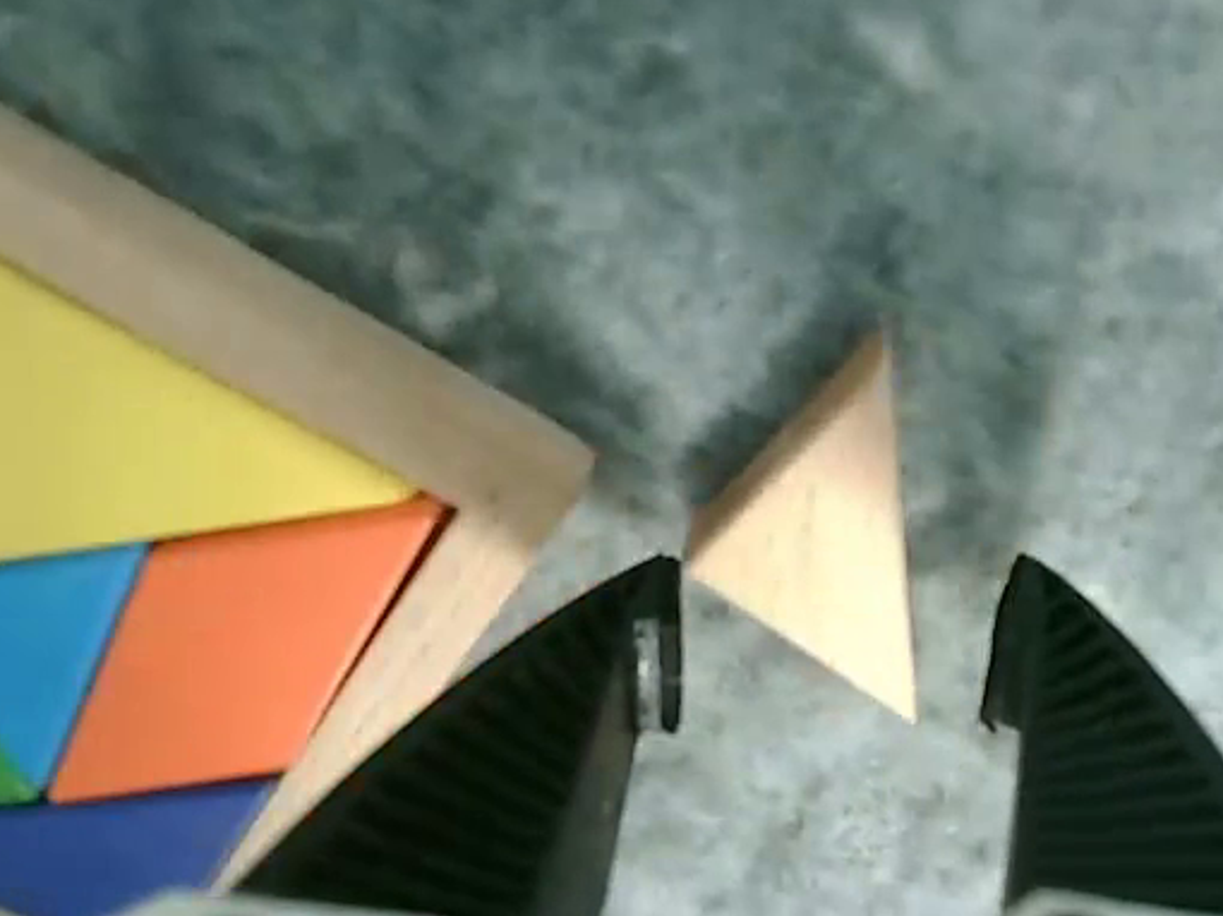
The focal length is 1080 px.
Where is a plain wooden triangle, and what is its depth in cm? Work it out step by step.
Location: (814, 519)
Endpoints: (692, 540), (902, 524)
Apparent size = sqrt((902 - 692)^2 + (540 - 524)^2) = 211 px
Actual size ≈ 2.4 cm
Depth = focal length * actual size / apparent size = 1080 * 2.4 / 211 = 12.3 cm
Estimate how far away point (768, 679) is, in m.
0.138
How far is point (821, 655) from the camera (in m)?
0.125
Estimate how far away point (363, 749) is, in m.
0.135
